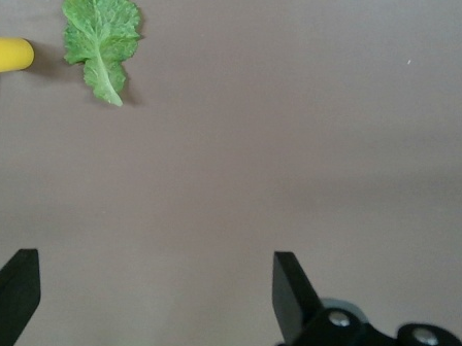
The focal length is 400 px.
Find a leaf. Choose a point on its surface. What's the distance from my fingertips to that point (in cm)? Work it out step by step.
Where the fingertips would meet: pixel (160, 261), depth ≈ 16.4 cm
Leaf: pixel (102, 37), depth ≈ 56.9 cm
Forward = object depth - fingertip depth = 56.9 - 16.4 = 40.5 cm
Right of the fingertips ≈ -10.9 cm
Down from the fingertips ≈ -17.2 cm
Total distance = sqrt(forward^2 + right^2 + down^2) = sqrt(40.5^2 + (-10.9)^2 + (-17.2)^2) = 45.3 cm
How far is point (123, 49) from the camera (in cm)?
58.5
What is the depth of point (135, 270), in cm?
64.9
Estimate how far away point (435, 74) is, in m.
0.570
